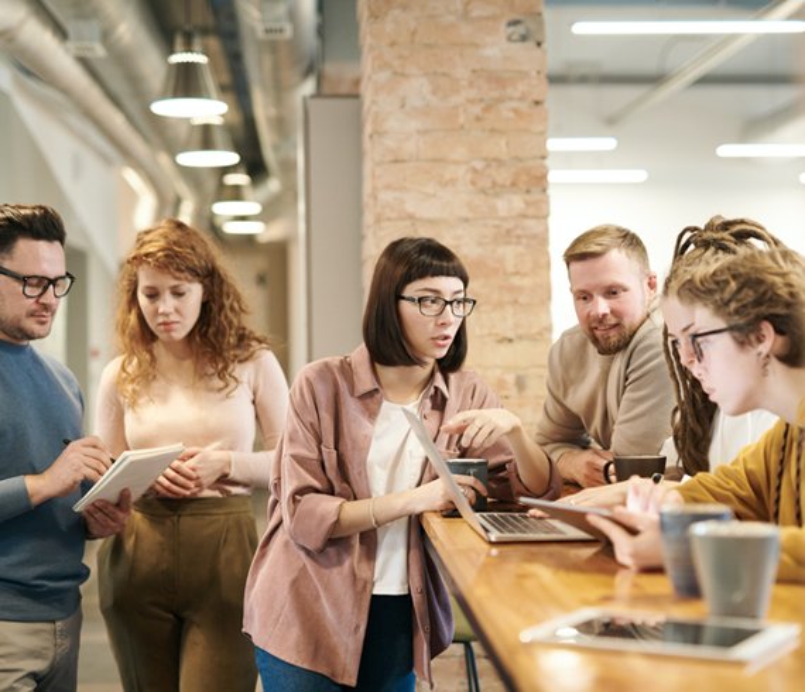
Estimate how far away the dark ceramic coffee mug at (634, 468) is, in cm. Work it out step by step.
Opposite edges: (602, 470), (665, 467)
True size: about 12.6 cm
Size in the image = sqrt((665 - 602)^2 + (470 - 467)^2) = 63 px
Focal length: about 1170 px
Depth = focal length * true size / size in the image = 1170 * 12.6 / 63 = 234.0 cm
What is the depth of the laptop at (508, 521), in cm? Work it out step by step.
Opposite edges: (403, 409), (590, 541)
True size: about 42.1 cm
Size in the image = sqrt((590 - 403)^2 + (541 - 409)^2) = 229 px
Depth = focal length * true size / size in the image = 1170 * 42.1 / 229 = 215.1 cm
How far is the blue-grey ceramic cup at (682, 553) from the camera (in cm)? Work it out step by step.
Opposite edges: (696, 504), (696, 598)
True size: about 11.8 cm
Size in the image = 598 - 504 = 94 px
Depth = focal length * true size / size in the image = 1170 * 11.8 / 94 = 146.9 cm
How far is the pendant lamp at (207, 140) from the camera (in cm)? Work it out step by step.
Opposite edges: (174, 156), (240, 156)
True size: about 37.5 cm
Size in the image = 240 - 174 = 66 px
Depth = focal length * true size / size in the image = 1170 * 37.5 / 66 = 664.8 cm
